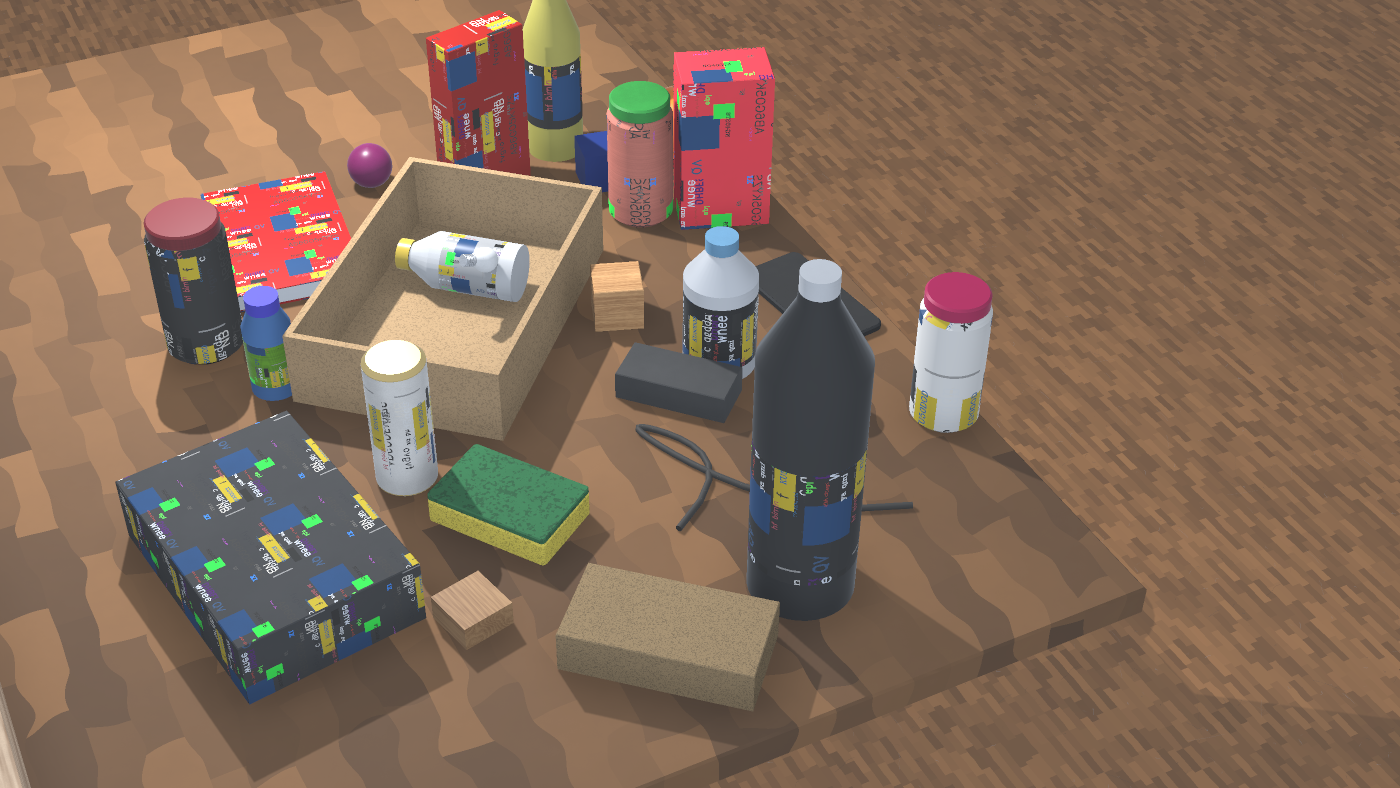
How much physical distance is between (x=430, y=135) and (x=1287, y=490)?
1.325m

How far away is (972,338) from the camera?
1592 millimetres

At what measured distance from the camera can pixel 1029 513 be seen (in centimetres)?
158.6

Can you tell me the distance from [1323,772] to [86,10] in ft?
8.763

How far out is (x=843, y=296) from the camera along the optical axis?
5.921 feet

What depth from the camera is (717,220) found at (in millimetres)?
1899

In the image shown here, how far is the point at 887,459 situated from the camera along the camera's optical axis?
1.637 meters

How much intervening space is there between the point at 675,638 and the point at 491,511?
21.2cm

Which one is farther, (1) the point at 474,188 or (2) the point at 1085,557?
(1) the point at 474,188

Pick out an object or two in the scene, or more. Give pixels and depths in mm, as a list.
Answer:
- can (400, 417): 1532 mm
- ball (369, 165): 1922 mm

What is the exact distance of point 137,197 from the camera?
6.349 feet

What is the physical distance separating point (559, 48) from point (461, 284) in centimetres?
29.3

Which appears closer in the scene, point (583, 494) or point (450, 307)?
point (583, 494)

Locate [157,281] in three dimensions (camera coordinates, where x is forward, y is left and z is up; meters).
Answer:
(1.670, 0.484, 0.100)

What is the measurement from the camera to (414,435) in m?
1.550

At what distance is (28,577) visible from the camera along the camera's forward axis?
1.515m

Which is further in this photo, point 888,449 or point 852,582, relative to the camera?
point 888,449

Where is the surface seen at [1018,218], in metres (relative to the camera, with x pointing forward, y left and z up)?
(3.124, -0.532, 0.293)
